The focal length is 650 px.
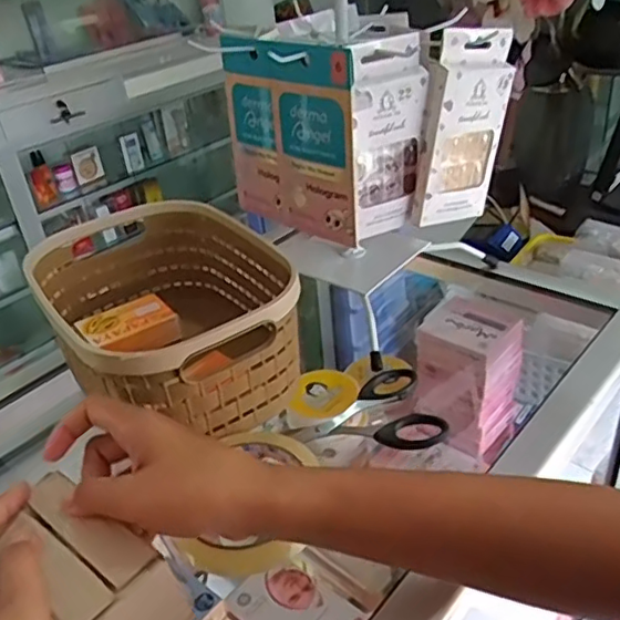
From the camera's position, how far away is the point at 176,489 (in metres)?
0.310

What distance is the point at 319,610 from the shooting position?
557 millimetres

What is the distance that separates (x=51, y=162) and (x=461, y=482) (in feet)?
5.921

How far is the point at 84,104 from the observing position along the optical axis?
1.811 metres

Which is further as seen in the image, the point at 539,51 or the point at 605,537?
the point at 539,51

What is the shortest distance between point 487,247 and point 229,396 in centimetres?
74.8

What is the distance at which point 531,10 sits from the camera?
111.1cm

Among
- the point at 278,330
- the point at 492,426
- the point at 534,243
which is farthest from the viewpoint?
the point at 534,243

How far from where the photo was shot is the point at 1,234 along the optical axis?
1736 millimetres

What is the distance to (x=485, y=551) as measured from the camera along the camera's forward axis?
1.009 feet

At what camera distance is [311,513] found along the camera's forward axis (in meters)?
0.311

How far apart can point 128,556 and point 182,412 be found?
0.367 feet

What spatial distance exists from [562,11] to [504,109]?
74.2cm

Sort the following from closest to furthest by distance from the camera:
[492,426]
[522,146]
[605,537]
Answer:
[605,537]
[492,426]
[522,146]

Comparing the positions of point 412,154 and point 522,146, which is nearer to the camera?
point 412,154

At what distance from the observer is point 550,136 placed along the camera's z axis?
125.8 cm

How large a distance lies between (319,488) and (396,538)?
0.045 m

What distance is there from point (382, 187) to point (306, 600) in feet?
1.172

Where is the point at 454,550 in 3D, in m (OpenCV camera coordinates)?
(0.069, 0.115, 0.311)

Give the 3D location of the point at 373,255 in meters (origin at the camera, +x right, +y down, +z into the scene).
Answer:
(0.058, -0.050, 0.594)

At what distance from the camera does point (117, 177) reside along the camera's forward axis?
6.711 ft

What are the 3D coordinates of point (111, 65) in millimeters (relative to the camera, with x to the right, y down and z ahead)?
(-556, -683, 1822)

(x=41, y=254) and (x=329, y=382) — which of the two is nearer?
(x=41, y=254)
